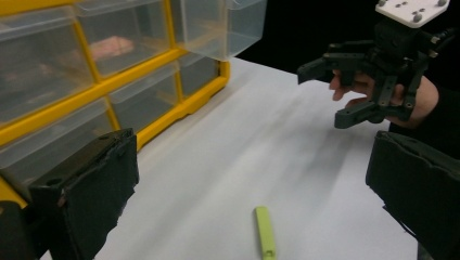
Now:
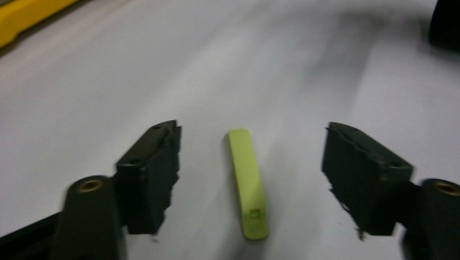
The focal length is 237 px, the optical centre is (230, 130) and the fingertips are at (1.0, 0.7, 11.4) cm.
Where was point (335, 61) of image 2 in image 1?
[322, 163]
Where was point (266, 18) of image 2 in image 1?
[280, 133]
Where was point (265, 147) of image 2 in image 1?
[277, 219]
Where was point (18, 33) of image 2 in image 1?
[143, 145]
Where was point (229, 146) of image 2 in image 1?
[256, 217]
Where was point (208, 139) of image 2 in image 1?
[244, 212]
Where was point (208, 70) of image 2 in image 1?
[244, 169]
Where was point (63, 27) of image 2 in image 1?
[162, 140]
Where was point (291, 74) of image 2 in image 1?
[294, 171]
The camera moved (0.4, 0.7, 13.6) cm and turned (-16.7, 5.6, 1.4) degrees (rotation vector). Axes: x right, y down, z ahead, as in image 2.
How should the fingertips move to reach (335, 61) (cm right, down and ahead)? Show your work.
In image 1: (322, 163)
Lens distortion: small
Without the rotation = (322, 163) rotated by (16.7, -5.6, -1.4) degrees = (296, 92)
Parallax in x = 296 − 335 = -39 px
Pixels from centre = 296 − 230 = 66 px
Depth = (focal length × move right − pixels from centre × move ahead) / parallax = (237 × 0.4 − 66 × 13.6) / (-39) = (94.8 − 897.6) / (-39) = -802.8 / (-39) = 20.6 cm
Right of the camera ≈ 9.3 cm
Down from the camera ≈ -6.1 cm
From the fingertips = (right, down, depth) − fingertips = (9.3, -6.1, 20.6) − (1.0, 0.7, 11.4) = (8.3, -6.8, 9.2) cm
If I closed now, would that point be between the fingertips? no
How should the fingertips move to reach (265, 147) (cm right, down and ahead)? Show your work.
In image 1: (277, 219)
Lens distortion: small, but the parallax is too slight for a reliable depth
Depth by eye ≈ 15.6 cm
Right of the camera = (x − centre x) × depth / focal length = (265 − 230) × 15.6 / 237 = 2.3 cm
Down from the camera = (y − centre y) × depth / focal length = (147 − 130) × 15.6 / 237 = 1.1 cm
From the fingertips = (right, down, depth) − fingertips = (2.3, 1.1, 15.6) − (1.0, 0.7, 11.4) = (1.3, 0.4, 4.2) cm
If I closed now, would that point be between the fingertips? no
